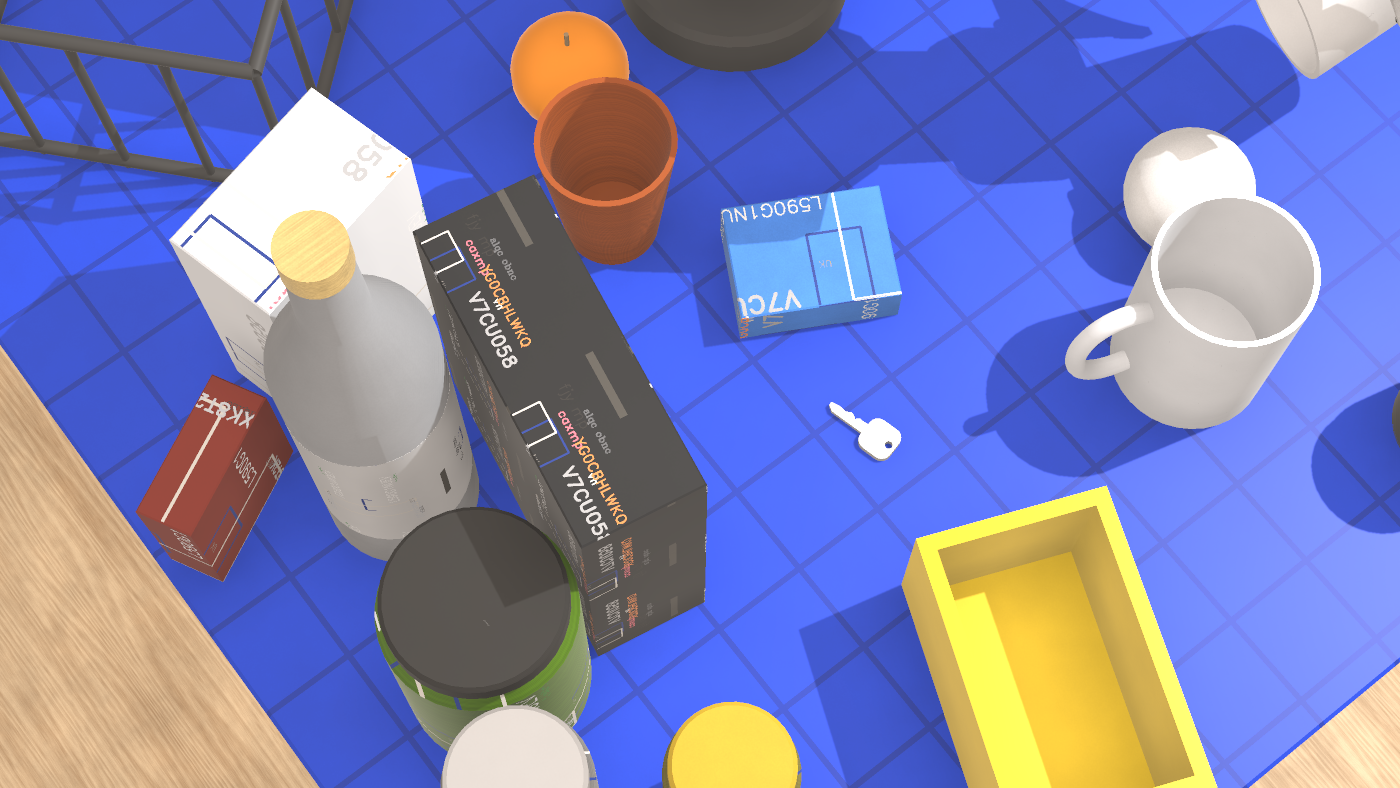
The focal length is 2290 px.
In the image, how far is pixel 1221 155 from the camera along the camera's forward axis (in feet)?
3.758

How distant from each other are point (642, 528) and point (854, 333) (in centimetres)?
25.6

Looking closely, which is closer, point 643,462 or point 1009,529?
point 643,462

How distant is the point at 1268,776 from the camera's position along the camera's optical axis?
6.623ft

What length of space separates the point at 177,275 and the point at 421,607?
0.303 metres

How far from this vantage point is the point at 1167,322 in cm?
107.2

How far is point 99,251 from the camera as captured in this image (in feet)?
3.923

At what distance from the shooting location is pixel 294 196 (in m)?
1.025

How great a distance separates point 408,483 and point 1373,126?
1.832 feet

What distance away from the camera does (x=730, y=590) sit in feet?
3.719

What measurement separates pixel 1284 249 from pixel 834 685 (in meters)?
0.303

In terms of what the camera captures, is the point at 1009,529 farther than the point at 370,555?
No

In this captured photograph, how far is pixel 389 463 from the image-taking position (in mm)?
1000

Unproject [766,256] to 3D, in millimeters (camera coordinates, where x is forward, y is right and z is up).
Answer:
(1165, 34, 70)

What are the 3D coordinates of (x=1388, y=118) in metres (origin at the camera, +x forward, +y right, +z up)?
(1.225, 0.369, 0.148)

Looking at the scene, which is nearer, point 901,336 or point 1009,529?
point 1009,529

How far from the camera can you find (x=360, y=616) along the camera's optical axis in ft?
3.702
